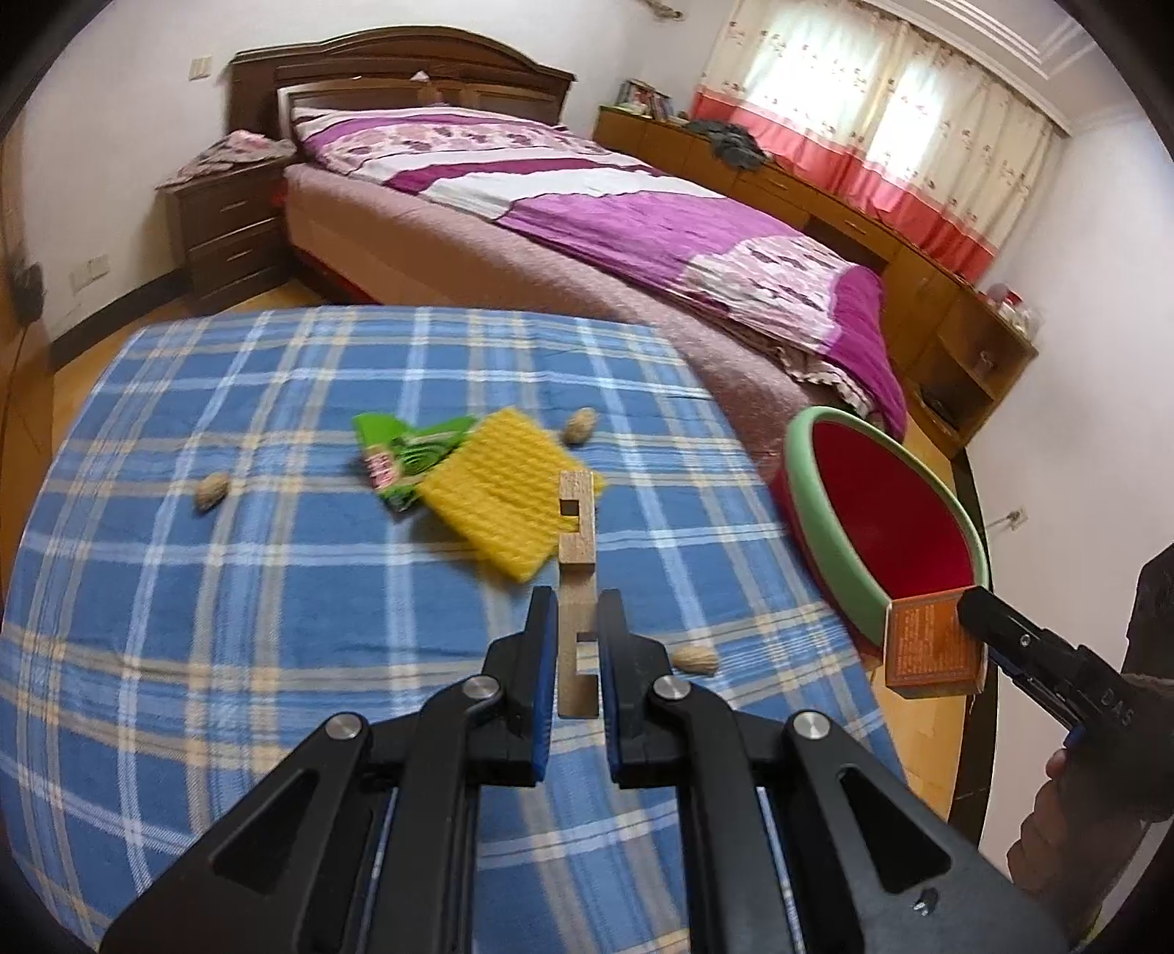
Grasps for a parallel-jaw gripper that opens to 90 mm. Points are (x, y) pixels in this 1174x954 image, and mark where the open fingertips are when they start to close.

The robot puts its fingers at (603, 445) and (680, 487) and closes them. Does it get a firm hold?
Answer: No

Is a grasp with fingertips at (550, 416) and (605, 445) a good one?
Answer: Yes

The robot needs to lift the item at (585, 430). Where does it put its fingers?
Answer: [[557, 417], [602, 443]]

